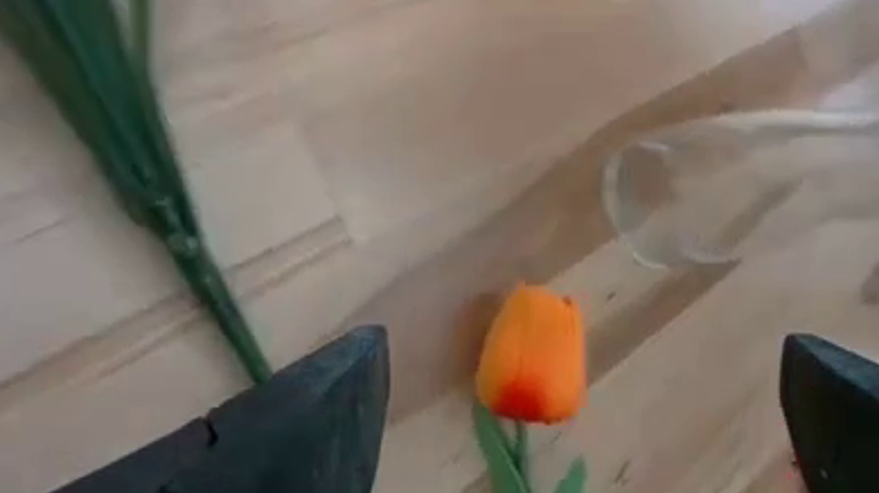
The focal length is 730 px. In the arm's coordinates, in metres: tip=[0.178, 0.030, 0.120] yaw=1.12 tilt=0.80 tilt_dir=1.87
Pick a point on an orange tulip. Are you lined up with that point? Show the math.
Orange tulip: pixel (530, 354)
Spot straight below the gripper: (290, 365)
Offset right in the picture ≈ 0.066 m
Offset up in the picture ≈ 0.003 m
Picture right, in the arm's axes = (cos(yaw), sin(yaw)) = (cos(1.12), sin(1.12)) = (0.436, 0.900)
Picture up, in the arm's axes = (-sin(yaw), cos(yaw)) = (-0.900, 0.436)
Move = offset right × picture right + offset up × picture up = 0.066 × (0.436, 0.900) + 0.003 × (-0.900, 0.436) = (0.026, 0.061) m
Target = tip + move = (0.178, 0.030) + (0.026, 0.061) = (0.204, 0.091) m
Distance to move = √(0.026² + 0.061²) = 0.066 m
Lined up (within 0.02 m)? 0.066 ≥ 0.02, so no
